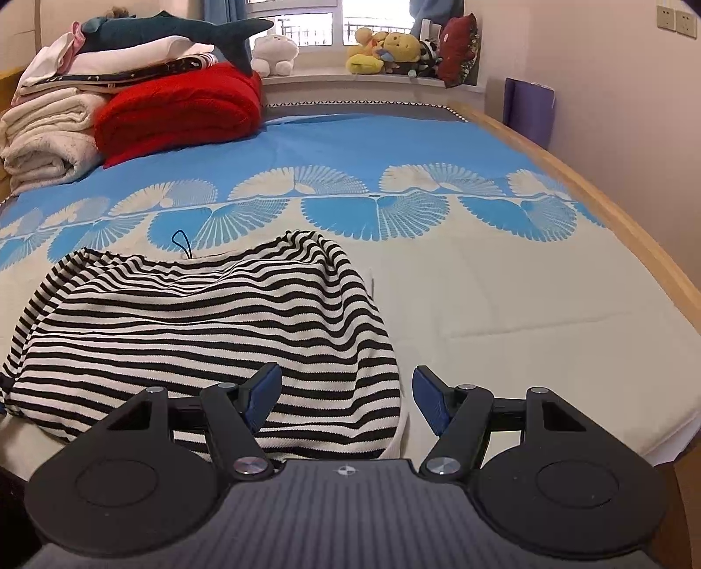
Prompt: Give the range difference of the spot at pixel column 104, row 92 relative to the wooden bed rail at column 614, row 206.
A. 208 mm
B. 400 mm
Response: A

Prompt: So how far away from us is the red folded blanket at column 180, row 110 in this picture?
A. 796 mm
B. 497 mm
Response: A

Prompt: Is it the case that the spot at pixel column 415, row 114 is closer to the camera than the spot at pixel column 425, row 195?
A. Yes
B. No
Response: B

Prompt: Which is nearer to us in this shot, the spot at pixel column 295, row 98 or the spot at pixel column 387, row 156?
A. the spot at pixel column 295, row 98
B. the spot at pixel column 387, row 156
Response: B

